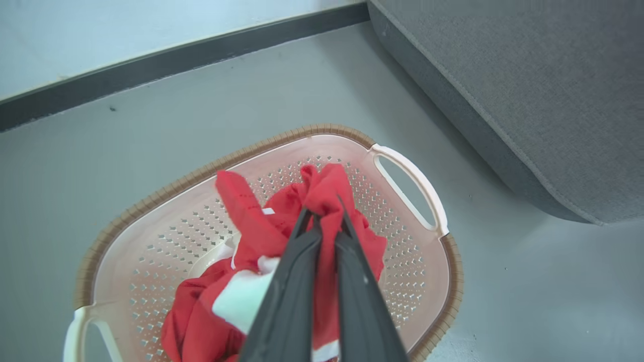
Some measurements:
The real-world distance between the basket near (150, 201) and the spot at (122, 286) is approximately 79 millimetres.
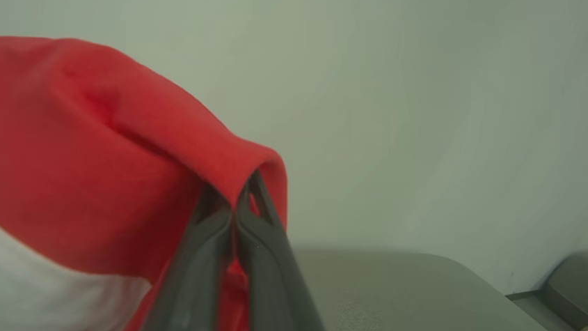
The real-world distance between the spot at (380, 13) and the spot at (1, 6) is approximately 412 millimetres.
